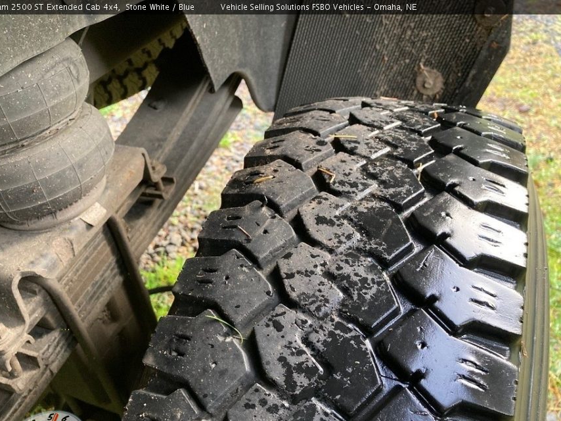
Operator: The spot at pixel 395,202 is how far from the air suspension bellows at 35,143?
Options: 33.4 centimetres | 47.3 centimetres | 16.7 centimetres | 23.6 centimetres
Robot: 33.4 centimetres
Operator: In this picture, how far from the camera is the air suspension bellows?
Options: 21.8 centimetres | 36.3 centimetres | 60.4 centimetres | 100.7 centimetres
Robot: 60.4 centimetres
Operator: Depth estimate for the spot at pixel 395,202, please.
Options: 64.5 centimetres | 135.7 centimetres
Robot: 64.5 centimetres
